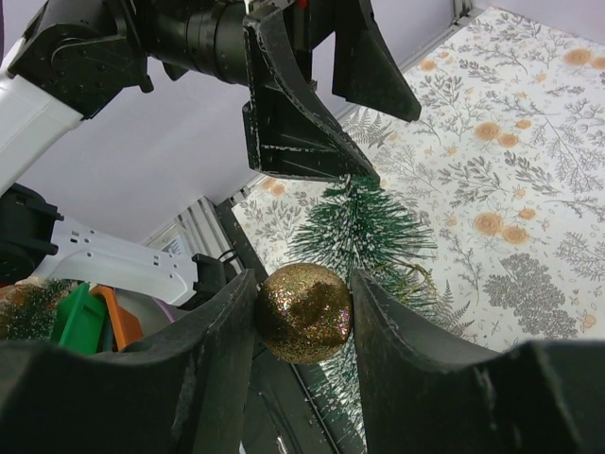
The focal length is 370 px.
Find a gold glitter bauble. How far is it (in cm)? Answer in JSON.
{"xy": [303, 307], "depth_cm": 12.4}
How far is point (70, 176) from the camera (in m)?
0.683
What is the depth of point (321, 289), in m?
0.129
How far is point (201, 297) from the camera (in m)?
0.547
